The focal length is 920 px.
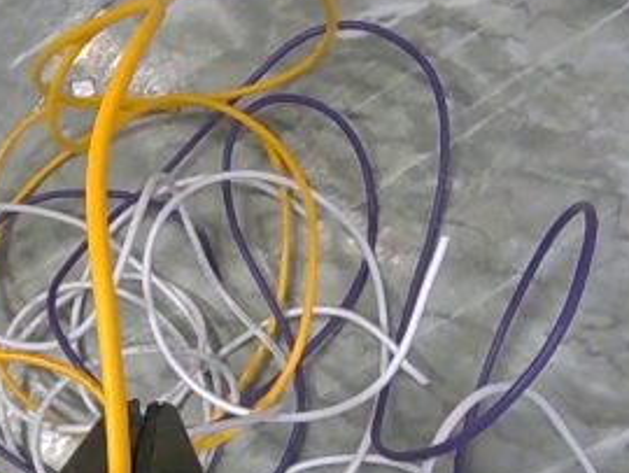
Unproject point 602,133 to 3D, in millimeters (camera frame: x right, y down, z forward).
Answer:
(62, -22, 215)

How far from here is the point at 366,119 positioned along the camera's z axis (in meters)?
0.224

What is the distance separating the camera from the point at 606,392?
0.672 ft

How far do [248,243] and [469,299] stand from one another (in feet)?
0.174

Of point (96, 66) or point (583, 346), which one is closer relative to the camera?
point (583, 346)

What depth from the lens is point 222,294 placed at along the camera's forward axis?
0.221m

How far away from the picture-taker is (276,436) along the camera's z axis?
214 mm

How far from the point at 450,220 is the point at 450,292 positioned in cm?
1.7

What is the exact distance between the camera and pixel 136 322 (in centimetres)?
22.4

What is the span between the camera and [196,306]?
0.222 metres

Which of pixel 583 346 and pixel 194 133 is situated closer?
pixel 583 346

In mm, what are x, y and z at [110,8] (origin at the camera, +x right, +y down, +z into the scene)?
(-54, -60, 240)

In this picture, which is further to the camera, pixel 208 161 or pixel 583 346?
pixel 208 161

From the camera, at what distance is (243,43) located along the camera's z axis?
23.2 centimetres

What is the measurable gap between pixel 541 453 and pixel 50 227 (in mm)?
130

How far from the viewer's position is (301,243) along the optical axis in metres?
0.221

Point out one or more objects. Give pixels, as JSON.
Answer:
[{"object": "yellow cable", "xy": [101, 224]}]

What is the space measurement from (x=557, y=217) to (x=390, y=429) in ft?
0.196
